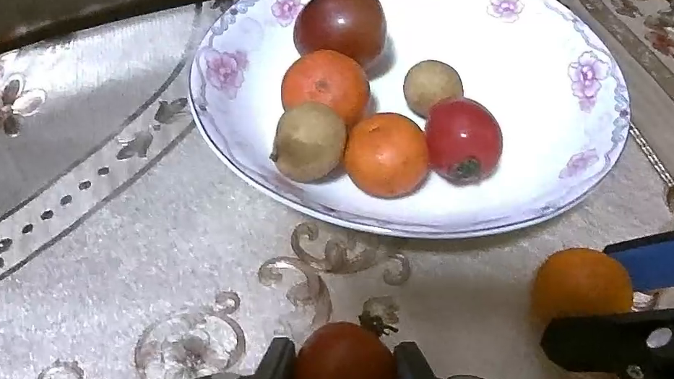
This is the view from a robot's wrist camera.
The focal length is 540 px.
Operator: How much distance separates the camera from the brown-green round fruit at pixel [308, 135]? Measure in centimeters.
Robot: 17.9 centimeters
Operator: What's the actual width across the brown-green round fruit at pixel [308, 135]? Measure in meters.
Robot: 0.024 meters
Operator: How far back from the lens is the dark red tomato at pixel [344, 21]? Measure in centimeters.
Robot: 21.1 centimeters
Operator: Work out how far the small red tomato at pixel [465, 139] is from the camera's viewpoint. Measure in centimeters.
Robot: 18.6 centimeters
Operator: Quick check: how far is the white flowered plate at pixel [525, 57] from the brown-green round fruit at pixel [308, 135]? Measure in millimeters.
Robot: 128 millimeters
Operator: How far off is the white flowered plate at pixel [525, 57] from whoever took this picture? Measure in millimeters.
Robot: 241 millimeters
